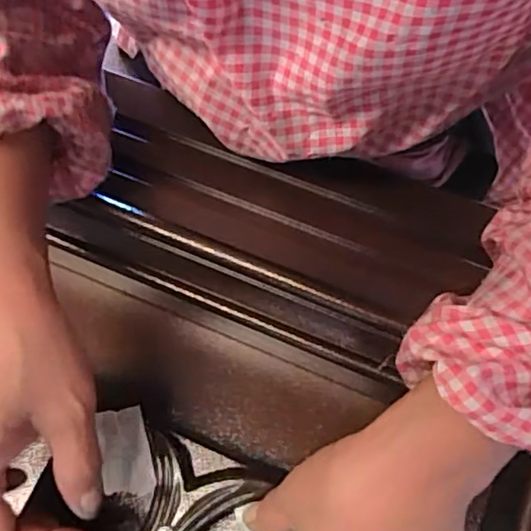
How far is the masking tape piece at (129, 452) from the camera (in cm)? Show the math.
Edges: (128, 407), (140, 498)
Actual size ~ 5.3 cm
Apparent size = sqrt((140 - 128)**2 + (498 - 407)**2) = 92 px
Focal length ~ 600 px
Distance from the camera = focal length * actual size / apparent size = 600 * 5.3 / 92 = 34.6 cm
